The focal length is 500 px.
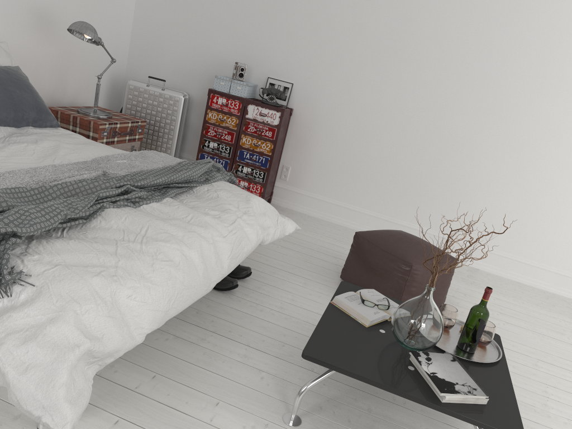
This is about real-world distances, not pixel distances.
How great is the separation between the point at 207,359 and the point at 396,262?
1.37 m

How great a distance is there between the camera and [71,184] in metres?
2.15

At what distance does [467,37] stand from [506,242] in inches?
70.1

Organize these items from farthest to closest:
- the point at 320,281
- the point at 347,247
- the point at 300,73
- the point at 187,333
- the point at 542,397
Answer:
the point at 300,73
the point at 347,247
the point at 320,281
the point at 542,397
the point at 187,333

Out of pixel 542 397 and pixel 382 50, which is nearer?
pixel 542 397

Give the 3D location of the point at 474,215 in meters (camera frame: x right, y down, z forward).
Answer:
(1.66, 0.01, 4.37)

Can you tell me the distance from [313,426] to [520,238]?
3092 mm

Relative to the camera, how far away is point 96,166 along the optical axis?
258 cm

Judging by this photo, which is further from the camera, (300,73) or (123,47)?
(123,47)

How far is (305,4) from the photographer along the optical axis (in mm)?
4403

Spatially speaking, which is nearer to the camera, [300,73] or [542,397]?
[542,397]

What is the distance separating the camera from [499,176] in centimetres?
424

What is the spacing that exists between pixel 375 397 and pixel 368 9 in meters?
3.30

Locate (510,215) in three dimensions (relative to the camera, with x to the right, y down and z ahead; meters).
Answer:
(1.94, 0.01, 4.28)

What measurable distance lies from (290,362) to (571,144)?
3.12m

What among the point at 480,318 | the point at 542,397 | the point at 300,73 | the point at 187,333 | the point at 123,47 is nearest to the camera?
the point at 480,318

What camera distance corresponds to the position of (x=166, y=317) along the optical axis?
6.09ft

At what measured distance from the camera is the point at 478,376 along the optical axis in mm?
1997

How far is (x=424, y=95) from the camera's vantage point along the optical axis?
427 cm

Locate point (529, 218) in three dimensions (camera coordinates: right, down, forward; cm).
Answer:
(208, 3, 424)

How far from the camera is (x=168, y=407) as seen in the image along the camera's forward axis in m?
1.87

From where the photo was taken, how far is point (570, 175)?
408 centimetres

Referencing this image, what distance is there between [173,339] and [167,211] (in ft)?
1.98
